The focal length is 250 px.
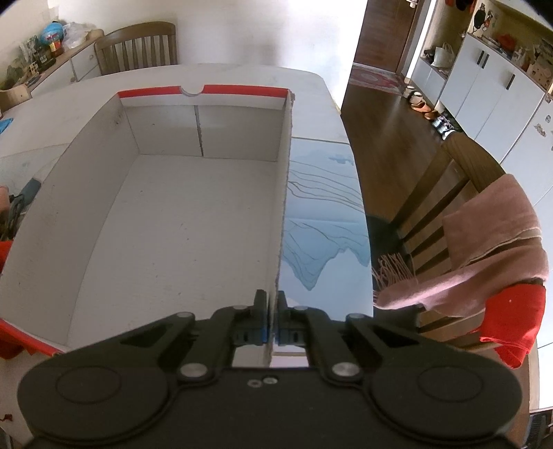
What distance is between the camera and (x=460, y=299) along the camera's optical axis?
427 mm

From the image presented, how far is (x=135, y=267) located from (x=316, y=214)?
21.1 cm

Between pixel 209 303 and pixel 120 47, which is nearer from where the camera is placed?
pixel 209 303

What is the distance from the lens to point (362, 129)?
5.299ft

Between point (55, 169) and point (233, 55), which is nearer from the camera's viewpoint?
point (55, 169)

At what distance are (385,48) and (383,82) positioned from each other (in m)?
0.495

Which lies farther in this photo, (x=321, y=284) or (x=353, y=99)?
(x=353, y=99)

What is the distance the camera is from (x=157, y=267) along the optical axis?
244 millimetres

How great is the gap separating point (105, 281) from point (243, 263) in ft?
0.487

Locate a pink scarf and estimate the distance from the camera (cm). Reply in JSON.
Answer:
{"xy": [484, 249], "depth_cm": 36.7}

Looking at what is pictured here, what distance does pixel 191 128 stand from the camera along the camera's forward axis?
285 millimetres

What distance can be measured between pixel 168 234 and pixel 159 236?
0.035 ft

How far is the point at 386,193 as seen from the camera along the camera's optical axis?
1.312 meters

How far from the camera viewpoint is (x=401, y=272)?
60.7 cm

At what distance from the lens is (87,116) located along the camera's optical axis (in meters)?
0.390

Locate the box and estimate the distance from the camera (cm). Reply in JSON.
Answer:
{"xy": [180, 221], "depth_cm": 27.4}

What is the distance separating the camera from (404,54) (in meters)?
2.061

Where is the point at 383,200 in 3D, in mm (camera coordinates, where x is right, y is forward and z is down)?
(610, 1283, -208)

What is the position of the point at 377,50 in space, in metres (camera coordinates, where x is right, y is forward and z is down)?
(1.198, 2.109, -2.101)
